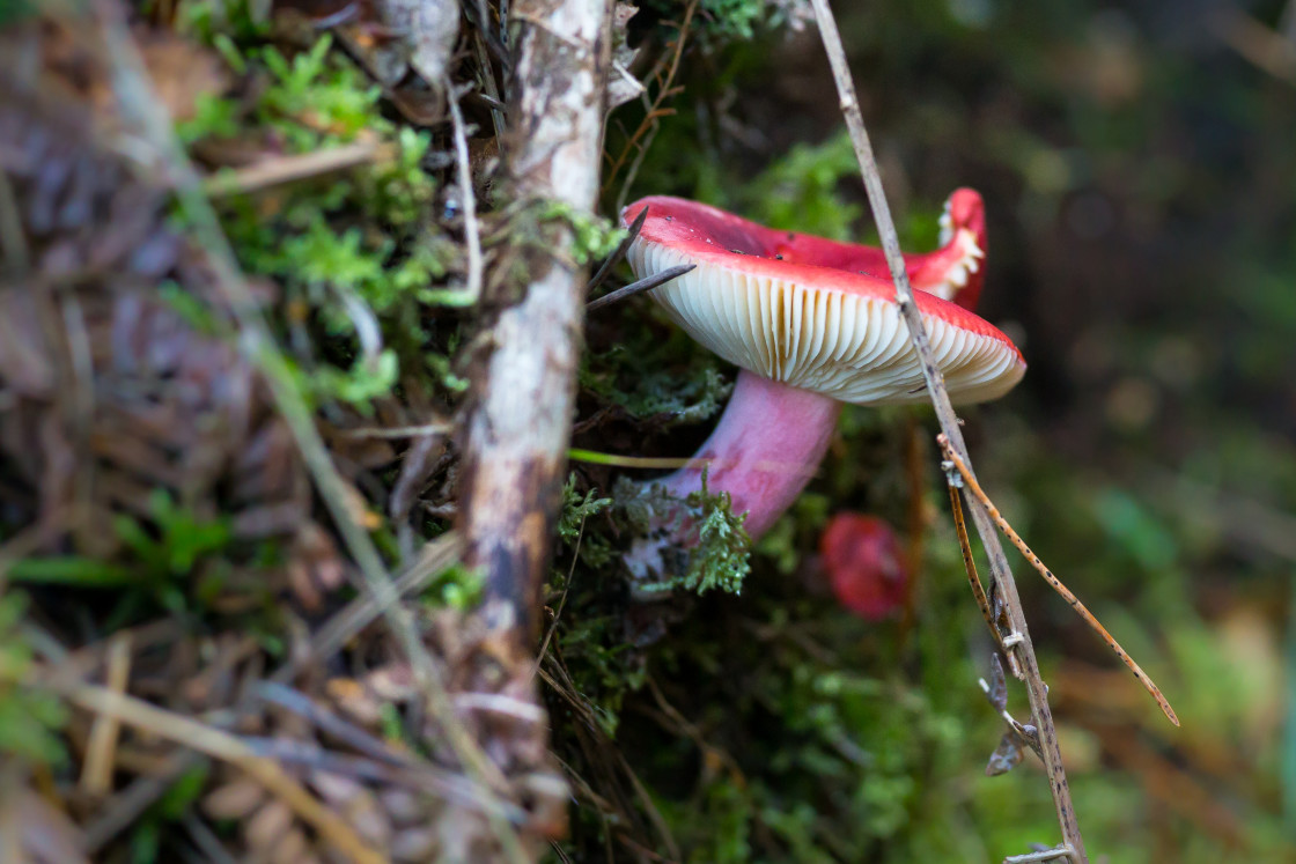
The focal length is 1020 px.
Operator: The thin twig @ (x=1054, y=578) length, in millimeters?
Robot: 46 millimetres
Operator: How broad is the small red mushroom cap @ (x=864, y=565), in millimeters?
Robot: 14 millimetres
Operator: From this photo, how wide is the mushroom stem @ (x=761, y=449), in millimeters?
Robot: 16 millimetres
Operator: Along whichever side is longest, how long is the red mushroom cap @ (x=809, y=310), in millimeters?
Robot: 54 millimetres
